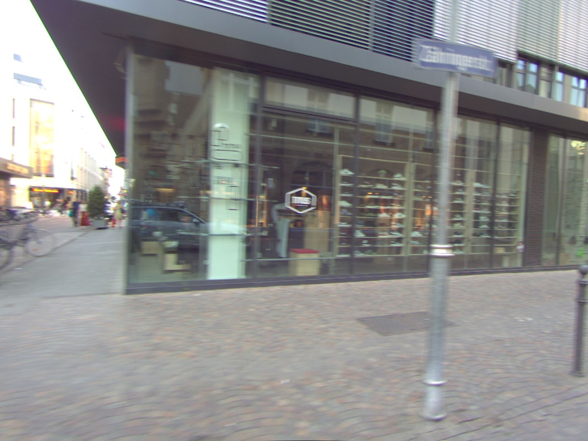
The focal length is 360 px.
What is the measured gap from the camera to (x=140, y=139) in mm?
5728

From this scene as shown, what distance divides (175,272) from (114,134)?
9.26m

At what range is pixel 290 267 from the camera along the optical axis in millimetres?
7412

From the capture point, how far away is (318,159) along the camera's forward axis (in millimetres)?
18020

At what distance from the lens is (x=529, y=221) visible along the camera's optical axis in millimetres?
9470

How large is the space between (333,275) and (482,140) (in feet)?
22.3

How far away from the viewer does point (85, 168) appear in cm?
8186

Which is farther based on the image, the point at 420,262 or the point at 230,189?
the point at 420,262

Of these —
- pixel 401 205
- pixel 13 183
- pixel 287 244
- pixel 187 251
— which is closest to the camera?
pixel 187 251

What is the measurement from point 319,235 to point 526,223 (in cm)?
572

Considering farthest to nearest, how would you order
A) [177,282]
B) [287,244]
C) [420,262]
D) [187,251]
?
1. [420,262]
2. [287,244]
3. [187,251]
4. [177,282]

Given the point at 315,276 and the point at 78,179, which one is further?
the point at 78,179

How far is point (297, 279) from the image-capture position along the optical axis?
272 inches

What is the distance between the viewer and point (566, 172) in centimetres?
1163

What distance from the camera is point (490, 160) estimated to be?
10424 millimetres

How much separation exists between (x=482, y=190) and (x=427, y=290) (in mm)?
3783

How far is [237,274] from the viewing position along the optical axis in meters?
6.85

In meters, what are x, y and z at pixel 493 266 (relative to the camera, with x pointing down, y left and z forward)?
(1.13, -5.07, 8.96)

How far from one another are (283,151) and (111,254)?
9474 mm

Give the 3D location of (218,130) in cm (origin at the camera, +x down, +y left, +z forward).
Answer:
(-153, 133, 649)

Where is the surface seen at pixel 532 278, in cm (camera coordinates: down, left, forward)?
(129, -551, 812)

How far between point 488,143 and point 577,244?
461cm
